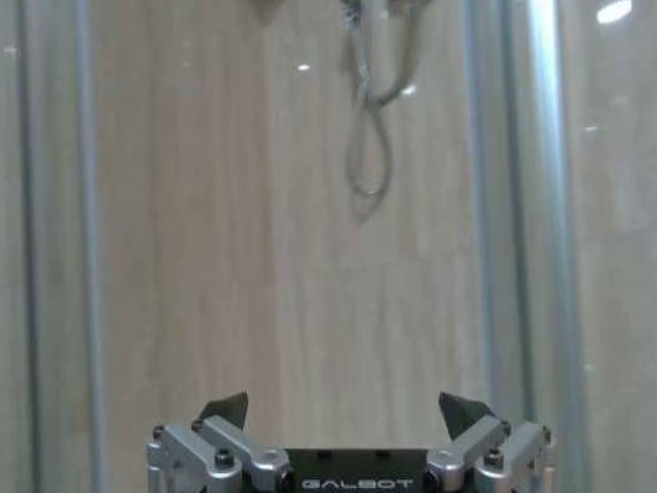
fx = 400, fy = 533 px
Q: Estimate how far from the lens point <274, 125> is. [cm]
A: Roughly 140.0 centimetres from the viewpoint.
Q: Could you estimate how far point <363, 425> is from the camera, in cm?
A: Its depth is about 115.5 centimetres.
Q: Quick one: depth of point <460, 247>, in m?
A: Roughly 1.022 metres from the viewpoint.
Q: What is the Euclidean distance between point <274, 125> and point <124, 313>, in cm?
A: roughly 68.9 centimetres
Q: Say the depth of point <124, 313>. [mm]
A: Looks like 962 millimetres.
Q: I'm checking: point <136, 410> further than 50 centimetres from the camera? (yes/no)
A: yes
